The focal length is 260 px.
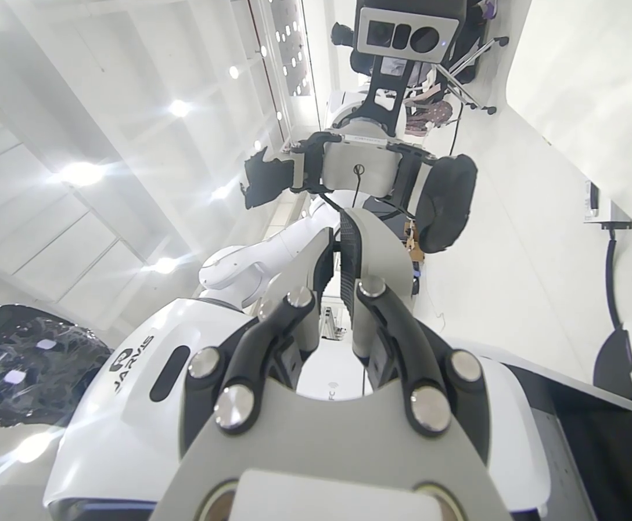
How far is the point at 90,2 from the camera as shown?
344.7 centimetres

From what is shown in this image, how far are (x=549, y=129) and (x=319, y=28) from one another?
753.7 cm

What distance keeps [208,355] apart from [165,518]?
0.032 metres

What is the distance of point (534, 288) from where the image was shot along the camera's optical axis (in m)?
1.407

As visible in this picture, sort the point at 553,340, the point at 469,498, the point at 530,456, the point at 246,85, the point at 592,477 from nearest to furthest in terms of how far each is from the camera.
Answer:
the point at 469,498, the point at 530,456, the point at 592,477, the point at 553,340, the point at 246,85

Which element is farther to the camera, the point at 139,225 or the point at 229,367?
the point at 139,225

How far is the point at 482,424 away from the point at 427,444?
0.050ft

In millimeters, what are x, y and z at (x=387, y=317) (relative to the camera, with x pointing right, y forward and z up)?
(22, 81, -17)

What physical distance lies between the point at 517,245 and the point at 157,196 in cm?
539.2

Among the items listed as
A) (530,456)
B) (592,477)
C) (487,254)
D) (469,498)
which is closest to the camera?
(469,498)

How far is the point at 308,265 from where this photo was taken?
0.336ft

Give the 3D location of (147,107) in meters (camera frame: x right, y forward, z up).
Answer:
(-2.893, 4.385, 2.688)

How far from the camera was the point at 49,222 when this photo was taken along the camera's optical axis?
4.111 metres

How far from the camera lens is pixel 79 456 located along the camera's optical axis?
366 mm

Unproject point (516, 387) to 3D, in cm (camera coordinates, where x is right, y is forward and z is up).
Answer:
(25.0, 32.7, -15.5)

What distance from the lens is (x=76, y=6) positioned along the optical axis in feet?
11.015

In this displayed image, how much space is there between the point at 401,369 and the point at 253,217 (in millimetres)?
6984

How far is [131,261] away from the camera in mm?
5007

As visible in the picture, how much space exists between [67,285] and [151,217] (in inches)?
60.12

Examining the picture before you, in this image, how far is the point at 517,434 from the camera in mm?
297

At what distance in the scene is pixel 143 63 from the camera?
13.628 ft

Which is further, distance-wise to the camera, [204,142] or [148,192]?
[204,142]

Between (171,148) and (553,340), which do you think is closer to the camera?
(553,340)
